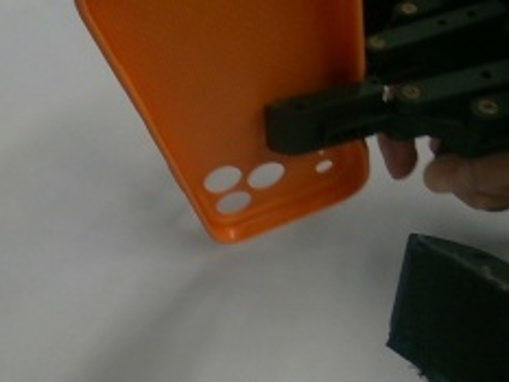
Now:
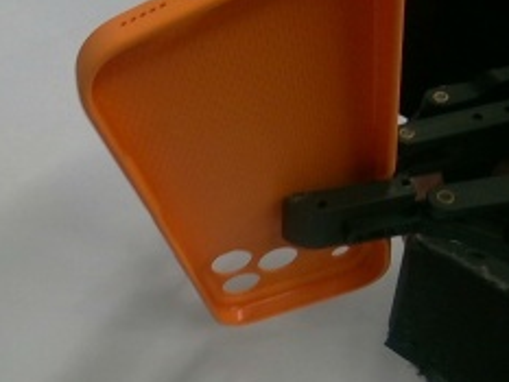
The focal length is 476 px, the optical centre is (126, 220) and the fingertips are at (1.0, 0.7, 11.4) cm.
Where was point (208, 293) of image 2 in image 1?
[204, 213]
